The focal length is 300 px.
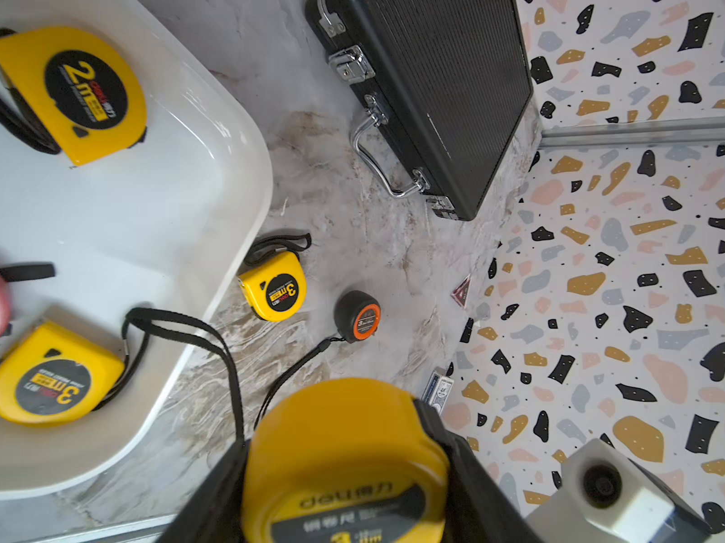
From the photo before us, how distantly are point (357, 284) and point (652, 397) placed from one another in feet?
1.731

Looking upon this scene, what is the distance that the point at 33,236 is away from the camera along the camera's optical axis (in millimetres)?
182

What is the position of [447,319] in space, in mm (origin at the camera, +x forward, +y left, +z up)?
(581, -158, -86)

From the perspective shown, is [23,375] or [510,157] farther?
[510,157]

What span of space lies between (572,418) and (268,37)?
69.8 cm

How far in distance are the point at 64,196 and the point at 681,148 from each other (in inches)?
34.72

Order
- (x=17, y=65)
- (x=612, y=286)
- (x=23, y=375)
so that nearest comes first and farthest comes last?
1. (x=17, y=65)
2. (x=23, y=375)
3. (x=612, y=286)

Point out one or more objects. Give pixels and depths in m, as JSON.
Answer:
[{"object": "black-and-orange tape measure", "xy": [358, 316], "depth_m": 0.352}]

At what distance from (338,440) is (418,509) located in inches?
1.10

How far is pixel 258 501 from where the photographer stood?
0.066 metres

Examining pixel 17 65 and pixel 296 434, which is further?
pixel 17 65

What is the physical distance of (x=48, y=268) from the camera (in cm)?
18.8

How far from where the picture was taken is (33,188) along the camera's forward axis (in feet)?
0.583

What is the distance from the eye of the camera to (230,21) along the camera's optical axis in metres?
0.232

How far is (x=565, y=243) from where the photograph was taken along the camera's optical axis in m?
0.649

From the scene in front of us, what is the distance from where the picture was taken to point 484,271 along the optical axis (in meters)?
0.642

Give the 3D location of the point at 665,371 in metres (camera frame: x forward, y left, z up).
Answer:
(0.516, -0.494, -0.154)

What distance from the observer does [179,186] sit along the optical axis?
229 mm
